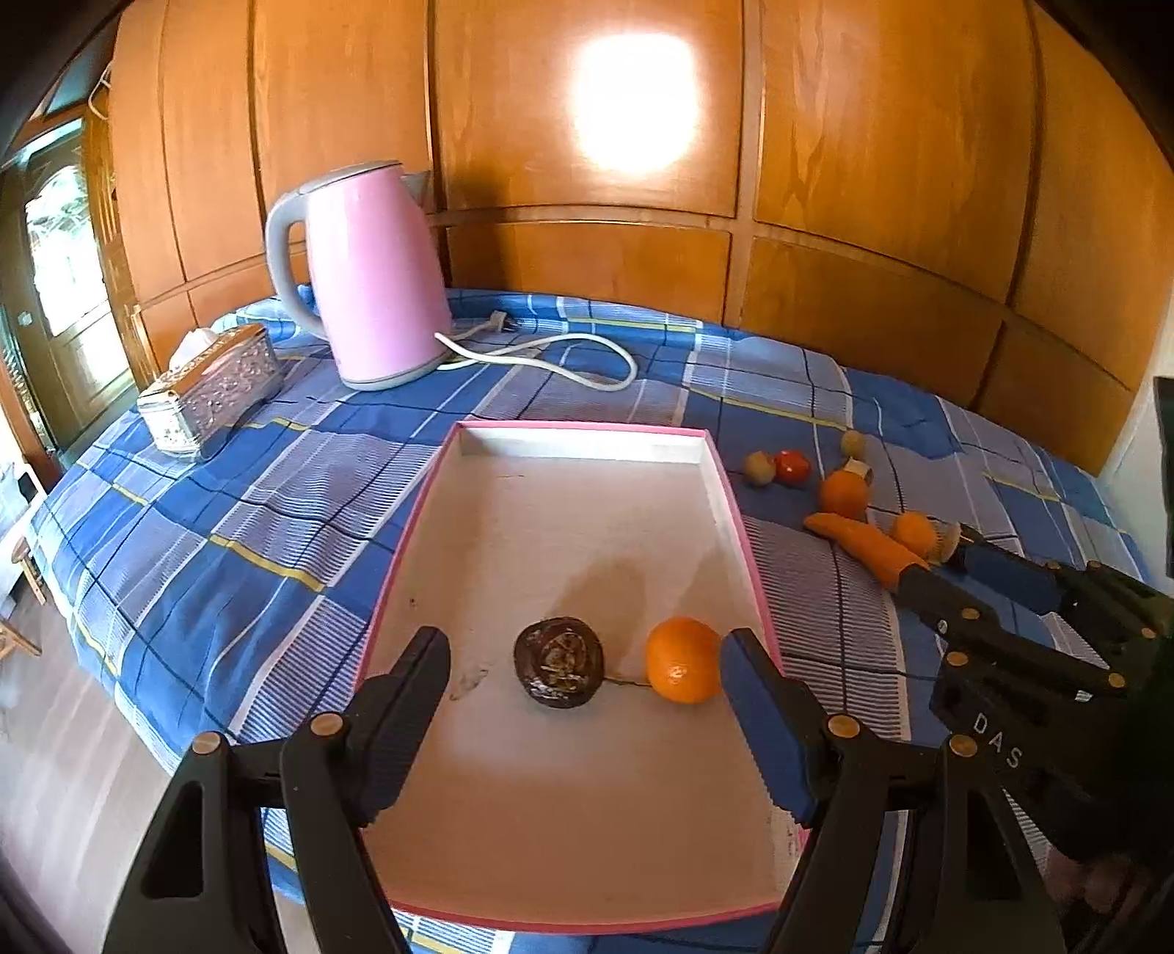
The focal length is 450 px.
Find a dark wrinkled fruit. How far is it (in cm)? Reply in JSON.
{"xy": [559, 663], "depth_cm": 19.0}
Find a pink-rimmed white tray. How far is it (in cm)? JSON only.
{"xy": [573, 439], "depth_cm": 32.5}
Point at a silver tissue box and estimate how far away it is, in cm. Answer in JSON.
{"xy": [213, 388], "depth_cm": 35.9}
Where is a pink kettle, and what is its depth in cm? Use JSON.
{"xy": [374, 279], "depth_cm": 36.5}
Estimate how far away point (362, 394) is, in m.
0.43
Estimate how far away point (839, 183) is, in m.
0.34
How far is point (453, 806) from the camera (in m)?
0.16
